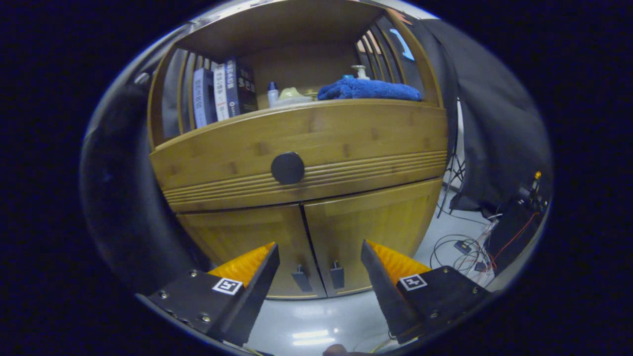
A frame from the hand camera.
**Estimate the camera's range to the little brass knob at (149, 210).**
I'd need a view that shows the little brass knob, and this one doesn't.

**Point to a small bottle.**
(272, 93)

**At which pixel can you see the round dark knob, and how far away, in mm?**
(287, 168), 190 mm

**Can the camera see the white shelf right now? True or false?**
False.

**Locate the folded blue towel and estimate the distance from the camera (mm).**
(368, 90), 211 mm

